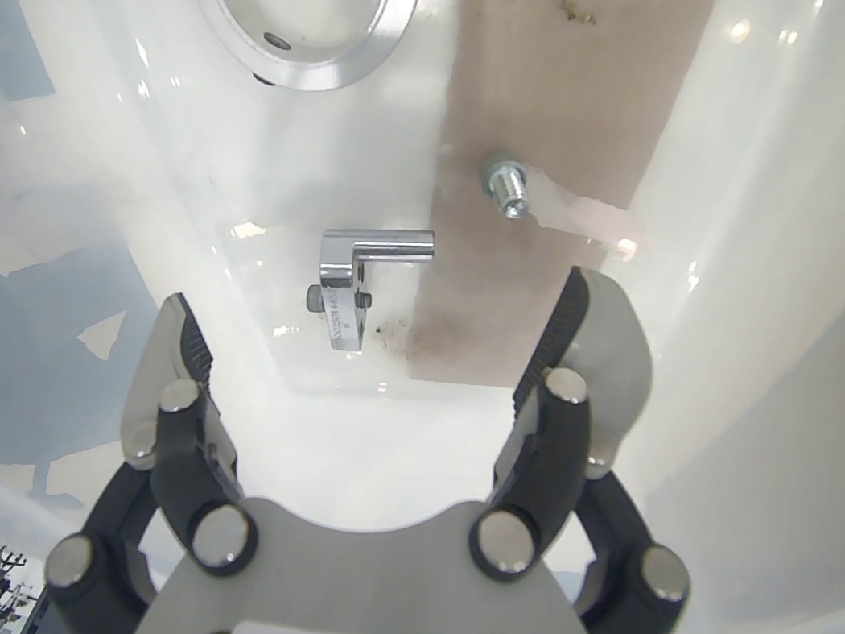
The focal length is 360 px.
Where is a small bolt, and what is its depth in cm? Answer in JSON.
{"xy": [504, 178], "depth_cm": 10.6}
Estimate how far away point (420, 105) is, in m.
0.103
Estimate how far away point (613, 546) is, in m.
0.071
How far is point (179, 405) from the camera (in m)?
0.080
